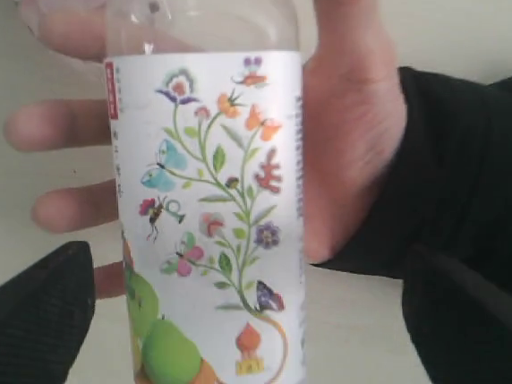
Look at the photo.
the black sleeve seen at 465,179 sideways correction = right 7.7 cm
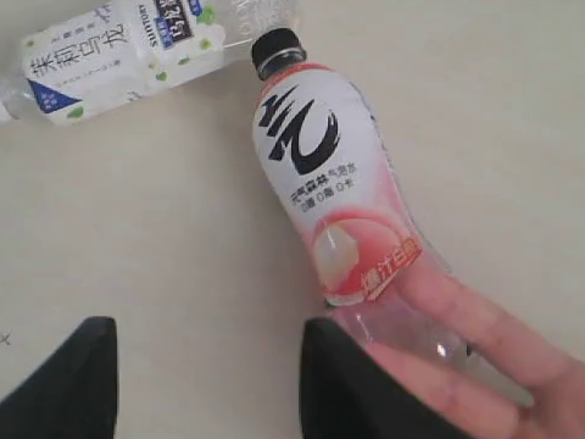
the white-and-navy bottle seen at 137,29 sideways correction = left 4.1 cm
